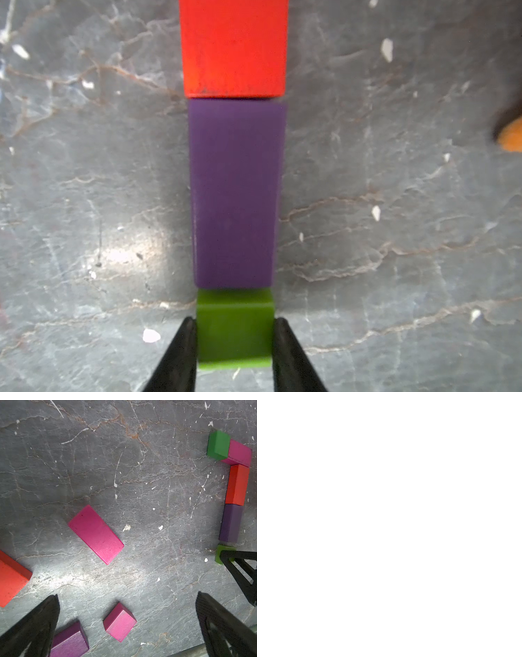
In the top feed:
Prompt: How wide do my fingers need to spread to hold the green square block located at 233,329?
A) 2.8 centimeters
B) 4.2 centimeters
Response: A

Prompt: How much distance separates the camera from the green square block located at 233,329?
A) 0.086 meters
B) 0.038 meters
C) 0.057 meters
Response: A

